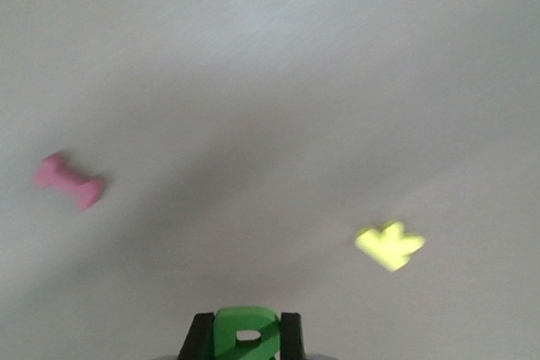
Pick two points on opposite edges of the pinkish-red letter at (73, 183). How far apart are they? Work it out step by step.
True span ≈ 3.4 cm
Opposite edges: (41, 165), (99, 199)
Span in pixels = sqrt((99 - 41)^2 + (199 - 165)^2) = 67 px
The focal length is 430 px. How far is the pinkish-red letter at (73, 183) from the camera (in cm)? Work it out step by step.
Distance = focal length * true span / span in pixels = 430 * 3.4 / 67 = 21.8 cm
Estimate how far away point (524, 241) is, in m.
0.242
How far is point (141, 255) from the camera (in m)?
0.238
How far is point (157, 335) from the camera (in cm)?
25.0
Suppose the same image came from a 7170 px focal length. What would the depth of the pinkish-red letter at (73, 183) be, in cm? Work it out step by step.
Distance = focal length * true span / span in pixels = 7170 * 3.4 / 67 = 363.9 cm
